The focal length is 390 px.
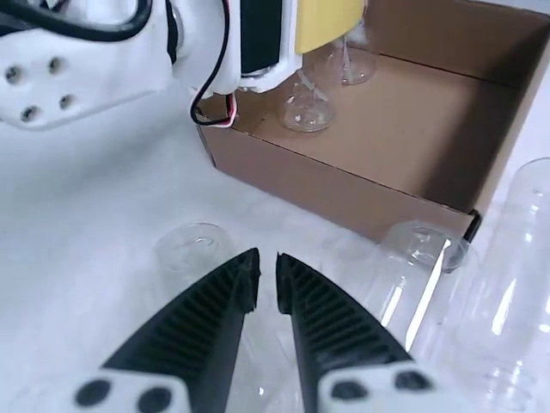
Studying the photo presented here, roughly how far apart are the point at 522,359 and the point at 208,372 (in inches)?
6.23

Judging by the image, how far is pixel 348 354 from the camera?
0.286ft

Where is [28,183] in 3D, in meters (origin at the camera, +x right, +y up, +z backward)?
(-0.169, 0.015, -0.259)

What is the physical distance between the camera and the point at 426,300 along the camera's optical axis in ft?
0.620

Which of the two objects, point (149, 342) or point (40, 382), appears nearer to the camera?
point (149, 342)

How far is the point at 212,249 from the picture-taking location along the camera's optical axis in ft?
0.719

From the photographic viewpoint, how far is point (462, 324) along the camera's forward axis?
183mm

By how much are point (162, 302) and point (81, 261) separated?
5.8cm

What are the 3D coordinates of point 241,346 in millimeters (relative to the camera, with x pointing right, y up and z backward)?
(-20, -68, -188)

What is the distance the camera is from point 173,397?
6.7 cm

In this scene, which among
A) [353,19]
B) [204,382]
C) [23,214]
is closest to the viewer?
[204,382]

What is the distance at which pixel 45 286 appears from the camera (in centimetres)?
21.4

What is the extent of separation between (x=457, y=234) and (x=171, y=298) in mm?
144

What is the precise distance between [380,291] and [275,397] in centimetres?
7.1

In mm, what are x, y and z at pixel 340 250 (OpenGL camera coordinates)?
(32, -24, -212)

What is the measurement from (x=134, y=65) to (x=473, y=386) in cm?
18.4

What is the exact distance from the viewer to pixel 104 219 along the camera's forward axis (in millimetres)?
237

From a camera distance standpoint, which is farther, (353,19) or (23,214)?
(23,214)

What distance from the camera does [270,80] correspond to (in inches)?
6.38

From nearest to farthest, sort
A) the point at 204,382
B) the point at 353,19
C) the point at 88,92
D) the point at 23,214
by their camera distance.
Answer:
the point at 204,382, the point at 88,92, the point at 353,19, the point at 23,214

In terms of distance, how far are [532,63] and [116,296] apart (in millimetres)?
277

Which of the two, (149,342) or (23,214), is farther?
(23,214)

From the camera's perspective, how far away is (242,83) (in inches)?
6.31
